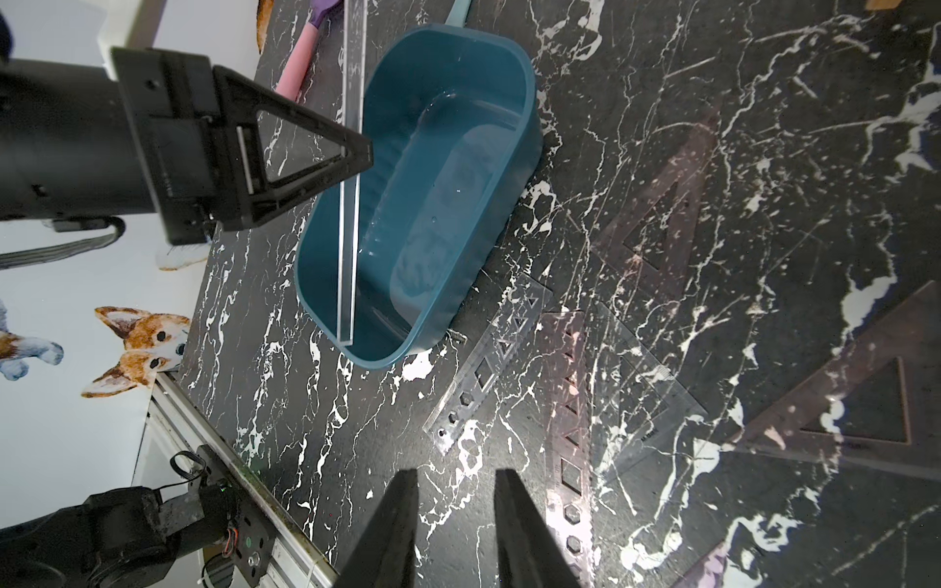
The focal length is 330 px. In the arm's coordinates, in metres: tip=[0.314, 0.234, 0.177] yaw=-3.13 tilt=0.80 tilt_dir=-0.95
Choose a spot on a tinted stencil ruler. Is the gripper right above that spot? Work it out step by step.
Tinted stencil ruler: pixel (569, 432)
Spot straight below the gripper: (581, 411)
Offset right in the picture ≈ -0.009 m
Offset up in the picture ≈ -0.014 m
Picture right, in the arm's axes = (cos(yaw), sin(yaw)) = (cos(-3.13), sin(-3.13)) = (-1.000, -0.012)
Picture up, in the arm's axes = (-sin(yaw), cos(yaw)) = (0.012, -1.000)
Move = offset right · picture right + offset up · picture up = -0.009 · (-1.000, -0.012) + (-0.014) · (0.012, -1.000) = (0.009, 0.014) m
Target = tip + move = (0.314, 0.234) + (0.009, 0.014) = (0.323, 0.248) m
Distance to move = √(0.009² + 0.014²) = 0.017 m
Lined up (within 0.02 m)? 0.017 < 0.02, so yes
